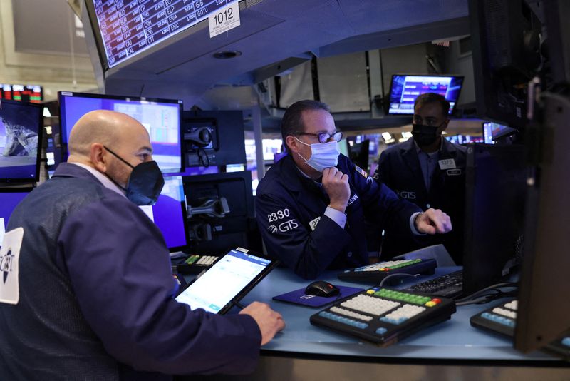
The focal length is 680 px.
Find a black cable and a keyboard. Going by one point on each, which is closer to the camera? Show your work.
Black cable: at (486, 290), depth ~ 202.3 cm
Keyboard: at (384, 314), depth ~ 183.4 cm
Depths: 183.4 < 202.3
Answer: keyboard
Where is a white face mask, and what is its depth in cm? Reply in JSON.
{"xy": [322, 155], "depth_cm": 269.7}
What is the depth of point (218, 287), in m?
2.129
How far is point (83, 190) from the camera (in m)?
1.783
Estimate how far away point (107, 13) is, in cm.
322.7
